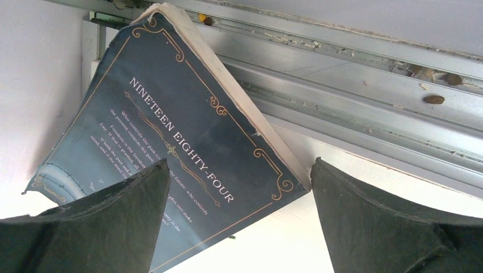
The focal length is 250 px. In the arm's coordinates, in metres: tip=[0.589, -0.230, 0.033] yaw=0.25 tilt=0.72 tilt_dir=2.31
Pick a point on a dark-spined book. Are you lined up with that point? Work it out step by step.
Dark-spined book: at (168, 108)
Where the gripper would land if lowered straight down: (242, 163)
Gap right in the picture: about -0.050 m
Gap up in the picture: about 0.032 m
Picture right, in the arm's axes = (cos(yaw), sin(yaw)) = (cos(0.25), sin(0.25)) = (0.969, 0.247)
Picture up, in the arm's axes = (-sin(yaw), cos(yaw)) = (-0.247, 0.969)
Move = gap right * picture right + gap up * picture up = -0.050 * (0.969, 0.247) + 0.032 * (-0.247, 0.969) = (-0.056, 0.019) m
Target = tip + move = (0.589, -0.230) + (-0.056, 0.019) = (0.533, -0.211) m
Distance to move = sqrt((-0.056)^2 + 0.019^2) = 0.059 m
Lined up (within 0.02 m)? 0.059 >= 0.02, so no
